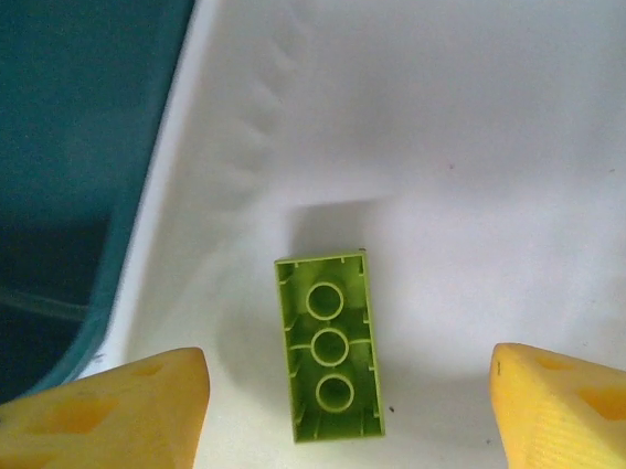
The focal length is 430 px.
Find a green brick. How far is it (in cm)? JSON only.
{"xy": [330, 348], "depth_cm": 15.0}
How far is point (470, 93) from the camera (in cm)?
16.6
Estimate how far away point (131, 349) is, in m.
0.11
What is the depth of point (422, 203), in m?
0.17
